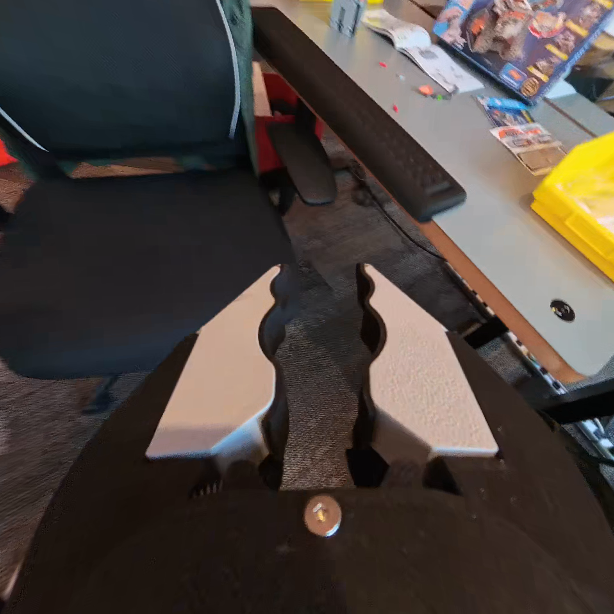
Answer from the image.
camera to the black office chair located at x=127, y=257 distance pls
1. 1204 millimeters
2. 605 millimeters
2

So how far away from us is the surface at x=319, y=310 in this picture?
1. 2338 millimeters
2. 571 millimeters
3. 4732 millimeters
4. 1155 millimeters
4

Where along the depth axis is the surface at x=475, y=372, counting from the camera?
1. 41 millimeters
2. 79 millimeters
2

Identify whichever of the surface at x=159, y=238 and the surface at x=163, y=477 lies farther from the camera.
1. the surface at x=159, y=238
2. the surface at x=163, y=477
1

How far away does the surface at x=427, y=398 sit from the point where this was shot?
1. 135 millimeters
2. 249 millimeters
3. 73 millimeters
3

